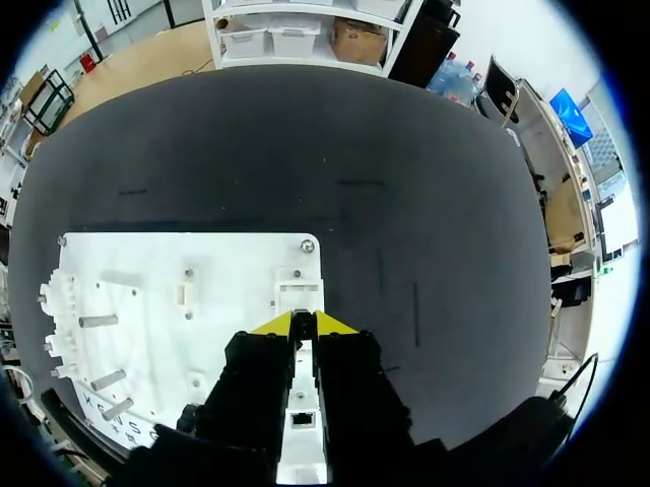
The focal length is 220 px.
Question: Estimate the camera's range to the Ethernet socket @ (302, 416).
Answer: 10.6 centimeters

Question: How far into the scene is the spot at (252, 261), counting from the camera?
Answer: 14.2 centimeters

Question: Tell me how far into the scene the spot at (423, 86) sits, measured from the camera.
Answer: 112.0 centimeters

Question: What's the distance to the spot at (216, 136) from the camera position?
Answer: 16.8 centimeters

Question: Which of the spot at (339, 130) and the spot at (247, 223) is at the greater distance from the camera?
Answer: The spot at (339, 130)

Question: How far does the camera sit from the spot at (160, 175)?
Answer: 15.3 centimeters

